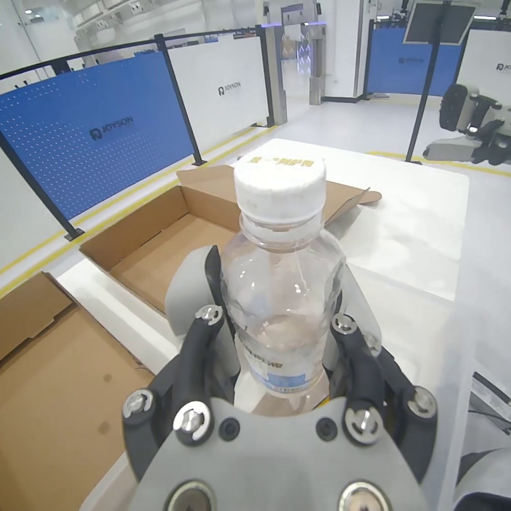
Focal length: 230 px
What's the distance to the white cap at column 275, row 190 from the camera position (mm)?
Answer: About 75 mm.
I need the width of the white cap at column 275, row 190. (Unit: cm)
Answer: About 3.2 cm.
